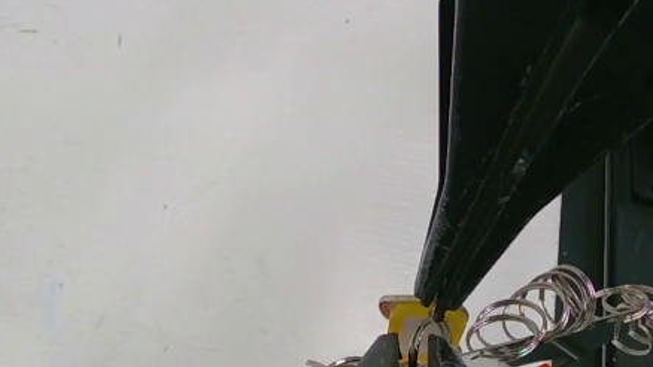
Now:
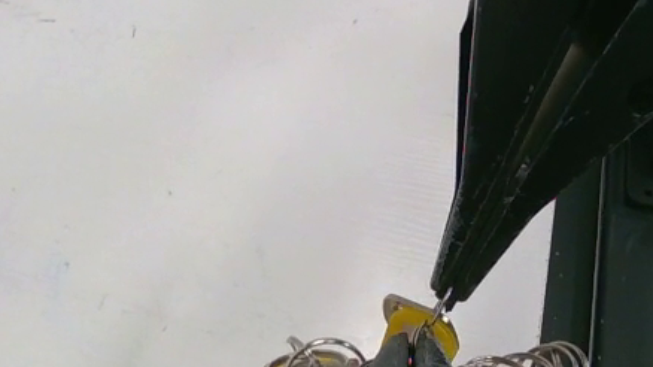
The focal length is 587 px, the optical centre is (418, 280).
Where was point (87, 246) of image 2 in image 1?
[81, 266]
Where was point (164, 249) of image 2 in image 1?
[162, 265]
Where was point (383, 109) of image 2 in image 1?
[381, 111]
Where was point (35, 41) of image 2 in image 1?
[17, 53]
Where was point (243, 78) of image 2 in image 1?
[235, 84]
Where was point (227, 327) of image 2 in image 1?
[231, 344]
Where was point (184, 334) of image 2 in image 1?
[186, 353]
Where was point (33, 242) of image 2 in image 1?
[25, 263]
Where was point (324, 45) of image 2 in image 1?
[316, 47]
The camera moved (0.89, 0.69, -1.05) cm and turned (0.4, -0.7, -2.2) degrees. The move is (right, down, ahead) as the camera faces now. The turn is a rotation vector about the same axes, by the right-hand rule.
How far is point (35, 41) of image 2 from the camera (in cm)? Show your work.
Match in image 1: (17, 53)
Lens distortion: small
With the camera's turn undone = (17, 53) rotated by (-0.4, 0.7, 2.2) degrees = (37, 45)
Parallax in y = 45 − 41 = 4 px, too small to triangulate
Depth ≈ 44.5 cm
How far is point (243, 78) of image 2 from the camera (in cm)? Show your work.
Match in image 1: (235, 84)
Lens distortion: small
With the camera's turn undone = (235, 84) rotated by (-0.4, 0.7, 2.2) degrees = (251, 83)
Parallax in x = 251 − 243 = 8 px, too small to triangulate
Depth ≈ 44.6 cm
